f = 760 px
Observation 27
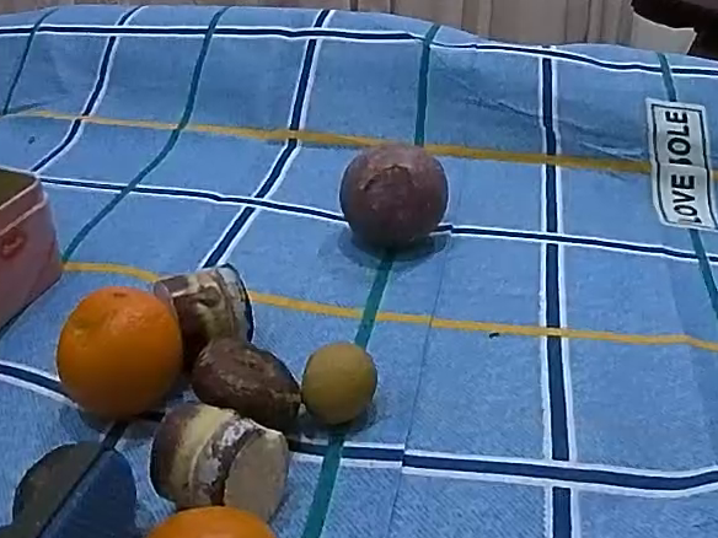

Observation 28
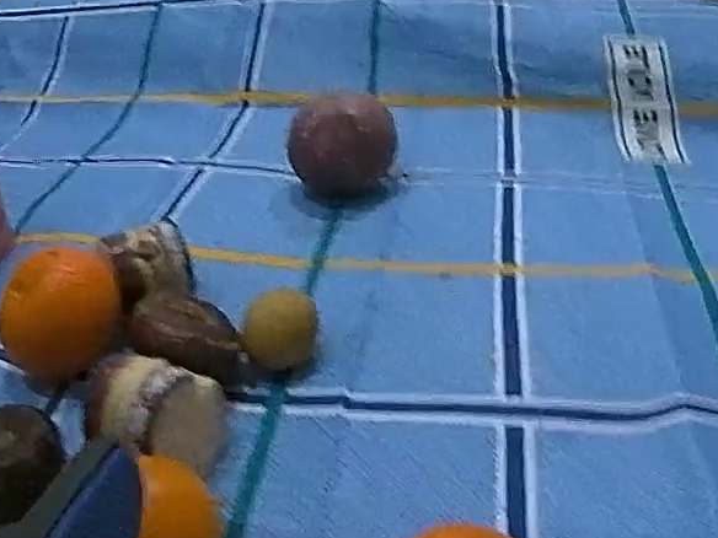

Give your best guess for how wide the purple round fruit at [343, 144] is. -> around 0.050 metres
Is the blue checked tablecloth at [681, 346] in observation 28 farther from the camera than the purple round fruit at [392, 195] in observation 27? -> nope
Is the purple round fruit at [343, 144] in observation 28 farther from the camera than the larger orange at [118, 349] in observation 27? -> yep
